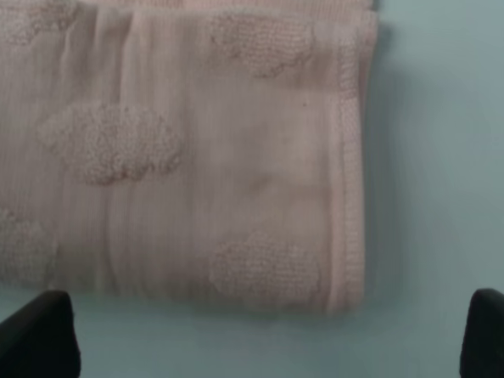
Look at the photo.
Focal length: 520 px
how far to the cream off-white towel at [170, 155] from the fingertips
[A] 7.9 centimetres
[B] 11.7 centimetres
A
